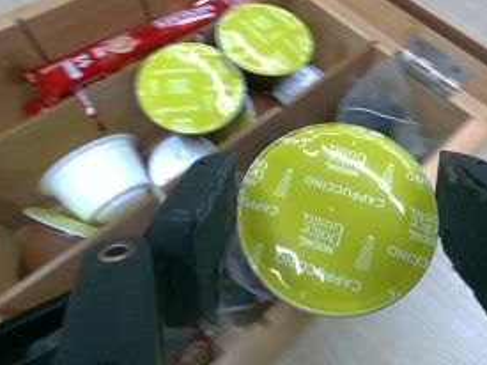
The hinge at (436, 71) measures 2 centimetres across.
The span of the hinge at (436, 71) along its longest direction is 4 centimetres.
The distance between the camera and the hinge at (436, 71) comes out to 21 centimetres.
